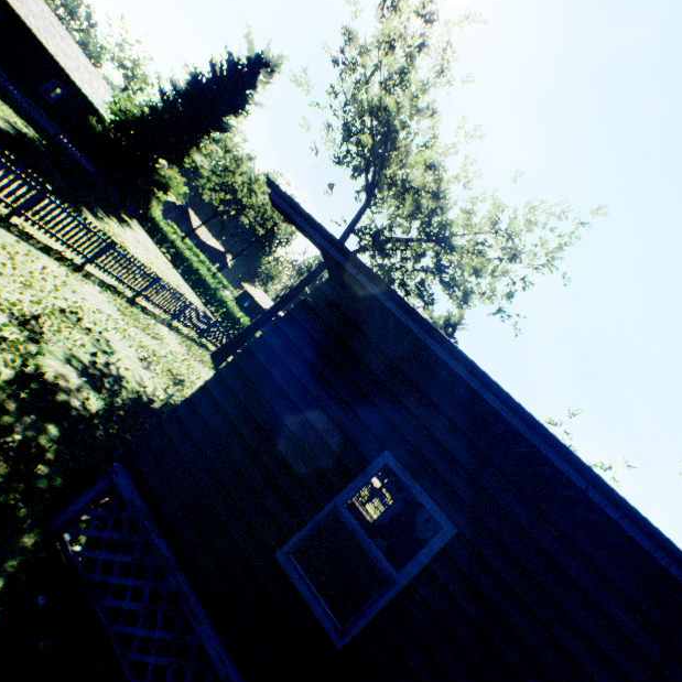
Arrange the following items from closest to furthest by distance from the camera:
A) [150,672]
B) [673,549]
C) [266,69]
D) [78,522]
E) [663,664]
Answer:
[673,549]
[663,664]
[150,672]
[78,522]
[266,69]

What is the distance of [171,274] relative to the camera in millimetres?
29422

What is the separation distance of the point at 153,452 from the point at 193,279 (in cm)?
3566

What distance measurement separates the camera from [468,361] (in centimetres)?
272

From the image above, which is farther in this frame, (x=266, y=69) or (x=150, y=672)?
(x=266, y=69)

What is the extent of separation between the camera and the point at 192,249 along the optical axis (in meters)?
67.5

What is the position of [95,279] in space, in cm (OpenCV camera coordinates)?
(-834, -210, 1205)

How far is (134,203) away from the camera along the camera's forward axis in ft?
101

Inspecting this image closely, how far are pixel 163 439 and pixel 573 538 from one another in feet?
14.8

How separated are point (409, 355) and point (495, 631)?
2740 mm

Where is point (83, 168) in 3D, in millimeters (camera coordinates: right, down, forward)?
(-23394, -15713, 32336)

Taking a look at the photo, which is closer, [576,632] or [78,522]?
[576,632]

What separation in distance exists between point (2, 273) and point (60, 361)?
2439mm

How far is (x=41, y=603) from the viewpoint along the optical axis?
11.2 ft

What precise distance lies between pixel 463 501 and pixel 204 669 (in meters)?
3.08

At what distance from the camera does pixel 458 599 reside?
331 cm

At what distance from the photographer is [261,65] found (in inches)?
1276

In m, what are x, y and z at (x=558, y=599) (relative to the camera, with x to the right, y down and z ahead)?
(2.00, 2.38, 3.20)

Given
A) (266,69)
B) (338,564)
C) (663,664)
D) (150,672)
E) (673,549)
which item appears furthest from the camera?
(266,69)

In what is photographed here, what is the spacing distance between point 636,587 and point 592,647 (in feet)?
2.16

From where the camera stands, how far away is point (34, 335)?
22.2 ft

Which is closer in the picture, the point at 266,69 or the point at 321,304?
the point at 321,304

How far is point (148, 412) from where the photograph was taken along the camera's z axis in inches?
324
